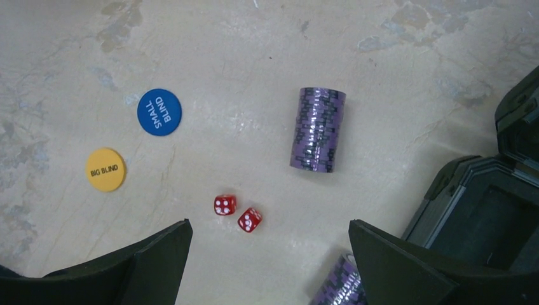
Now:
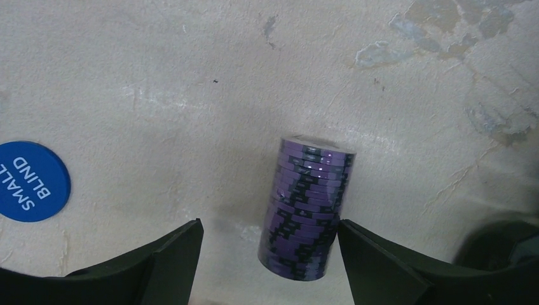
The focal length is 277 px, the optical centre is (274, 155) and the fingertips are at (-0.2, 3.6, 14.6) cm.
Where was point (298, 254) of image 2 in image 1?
[304, 152]
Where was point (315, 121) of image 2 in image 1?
[330, 84]
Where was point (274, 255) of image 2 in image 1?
[293, 156]
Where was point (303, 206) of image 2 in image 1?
[306, 122]
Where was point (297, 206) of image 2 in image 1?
[303, 122]
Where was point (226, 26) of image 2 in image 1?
[279, 26]
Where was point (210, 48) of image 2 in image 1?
[269, 39]
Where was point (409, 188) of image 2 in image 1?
[393, 133]
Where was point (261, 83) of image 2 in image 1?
[297, 59]
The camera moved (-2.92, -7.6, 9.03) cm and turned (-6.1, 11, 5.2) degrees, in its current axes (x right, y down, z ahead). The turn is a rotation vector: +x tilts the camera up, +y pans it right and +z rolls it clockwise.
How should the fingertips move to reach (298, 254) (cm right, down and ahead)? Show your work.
Same point in image 1: (304, 152)
Lens distortion: small
With the camera's turn undone = (304, 152) rotated by (6.1, -11, -5.2) degrees = (249, 122)
Disparity in y = 122 - 254 = -132 px
Pixels from centre = 122 - 155 = -33 px
Depth = (focal length × move down - pixels from centre × move ahead) / disparity = (277 × (-7.6) - (-33) × 9.03) / (-132) = (-2105.2 - (-297.99)) / (-132) = -1807.21 / (-132) = 13.7 cm
Right of the camera = (x - centre x) × depth / focal length = (298 - 274) × 13.7 / 277 = 1.2 cm
Down from the camera = (y - centre y) × depth / focal length = (254 - 155) × 13.7 / 277 = 4.9 cm
Offset = (right, down, depth) - fingertips = (1.2, 4.9, 13.7) - (-0.2, 3.6, 14.6) = (1.4, 1.3, -0.9) cm
Between the fingers? yes
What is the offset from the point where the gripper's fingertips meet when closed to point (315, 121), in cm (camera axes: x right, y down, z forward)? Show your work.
Same point in image 1: (330, 84)
Lens distortion: small
With the camera's turn undone = (330, 84) rotated by (6.1, -11, -5.2) degrees = (269, 51)
Disparity in y = 51 - 121 = -70 px
Pixels from centre = 51 - 155 = -104 px
Depth = (focal length × move down - pixels from centre × move ahead) / disparity = (277 × (-7.6) - (-104) × 9.03) / (-70) = (-2105.2 - (-939.12)) / (-70) = -1166.08 / (-70) = 16.7 cm
Right of the camera = (x - centre x) × depth / focal length = (315 - 274) × 16.7 / 277 = 2.5 cm
Down from the camera = (y - centre y) × depth / focal length = (121 - 155) × 16.7 / 277 = -2.0 cm
Offset = (right, down, depth) - fingertips = (2.5, -2.0, 16.7) - (-0.2, 3.6, 14.6) = (2.7, -5.6, 2.1) cm
Between the fingers? no
